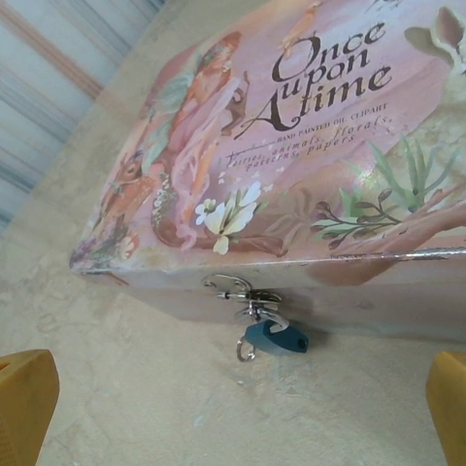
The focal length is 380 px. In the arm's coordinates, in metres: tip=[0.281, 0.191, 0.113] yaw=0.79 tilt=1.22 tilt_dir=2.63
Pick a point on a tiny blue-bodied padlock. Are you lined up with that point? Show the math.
Tiny blue-bodied padlock: pixel (289, 340)
Where the gripper would land if it went straight down: (384, 437)
Gap right in the picture ≈ -0.030 m
Gap up in the picture ≈ 0.043 m
Picture right, in the arm's axes = (cos(yaw), sin(yaw)) = (cos(0.79), sin(0.79)) = (0.704, 0.710)
Picture up, in the arm's axes = (-sin(yaw), cos(yaw)) = (-0.710, 0.704)
Move = gap right × picture right + gap up × picture up = -0.030 × (0.704, 0.710) + 0.043 × (-0.710, 0.704) = (-0.052, 0.009) m
Target = tip + move = (0.281, 0.191) + (-0.052, 0.009) = (0.229, 0.200) m
Length of the move = √((-0.052)² + 0.009²) = 0.053 m
Lined up (within 0.02 m)? 0.053 ≥ 0.02, so no
